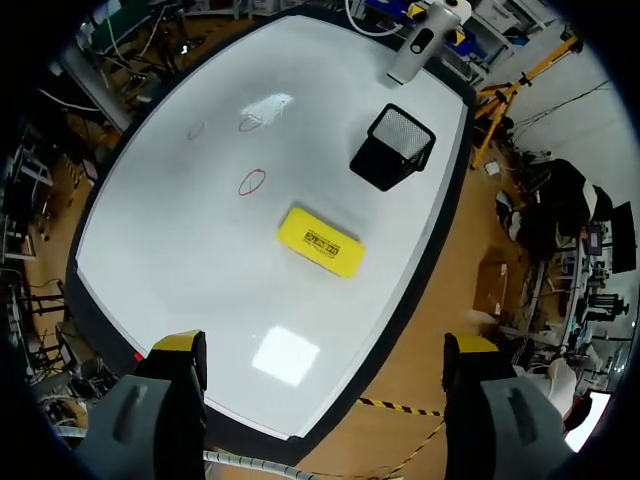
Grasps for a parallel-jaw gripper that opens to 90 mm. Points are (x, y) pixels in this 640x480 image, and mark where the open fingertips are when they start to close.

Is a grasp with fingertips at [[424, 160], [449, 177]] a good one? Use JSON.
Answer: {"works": false, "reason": "finger_hits_object"}

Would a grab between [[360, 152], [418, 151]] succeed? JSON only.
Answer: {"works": false, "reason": "finger_hits_object"}

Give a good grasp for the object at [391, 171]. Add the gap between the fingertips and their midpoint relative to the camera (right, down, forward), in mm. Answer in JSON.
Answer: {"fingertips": [[364, 130], [417, 173]], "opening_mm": 90, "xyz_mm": [87, -121, 246]}

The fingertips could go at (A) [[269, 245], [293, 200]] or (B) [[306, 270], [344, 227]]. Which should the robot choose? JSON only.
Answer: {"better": "B", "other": "off_balance"}

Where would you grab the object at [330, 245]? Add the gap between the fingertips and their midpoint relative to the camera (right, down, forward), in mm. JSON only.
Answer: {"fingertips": [[307, 268], [332, 223]], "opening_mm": 70, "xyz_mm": [-7, 1, 283]}

